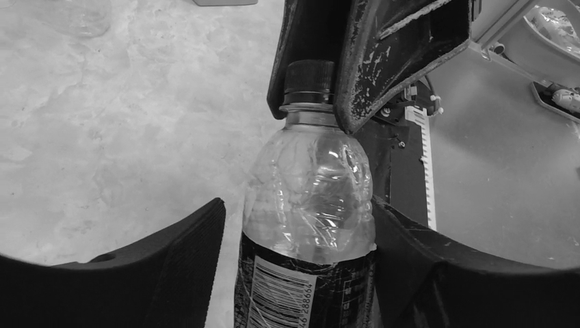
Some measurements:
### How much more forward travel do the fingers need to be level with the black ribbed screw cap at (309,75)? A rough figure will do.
Approx. 16 millimeters.

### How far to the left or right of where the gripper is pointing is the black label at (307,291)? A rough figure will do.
4 millimeters to the right or so.

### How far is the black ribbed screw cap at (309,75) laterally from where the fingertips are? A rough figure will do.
6 millimeters to the right to line up with the black ribbed screw cap at (309,75).

